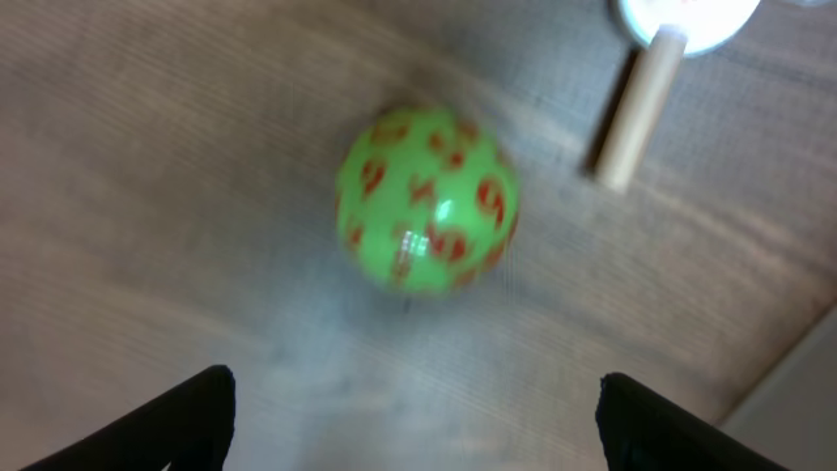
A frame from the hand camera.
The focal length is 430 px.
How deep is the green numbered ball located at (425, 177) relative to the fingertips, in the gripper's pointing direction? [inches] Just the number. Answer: 1.8
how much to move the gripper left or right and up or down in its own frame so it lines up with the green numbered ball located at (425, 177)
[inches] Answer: right: 0.1, up: 1.3
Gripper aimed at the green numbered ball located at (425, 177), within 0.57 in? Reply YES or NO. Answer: NO
